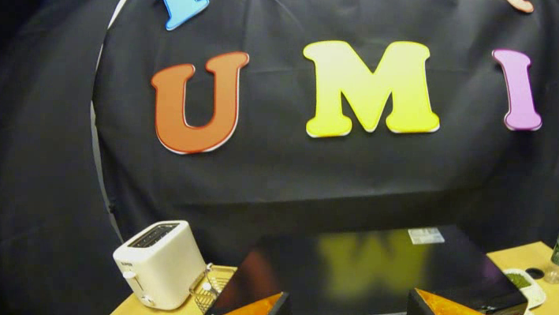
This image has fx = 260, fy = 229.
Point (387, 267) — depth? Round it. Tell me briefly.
Point (387, 267) lies at roughly 23 centimeters from the camera.
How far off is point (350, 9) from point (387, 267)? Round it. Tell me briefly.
Going straight from point (387, 267) to point (350, 9) covers 68 centimeters.
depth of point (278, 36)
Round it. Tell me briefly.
Looking through the camera, point (278, 36) is about 59 centimeters away.
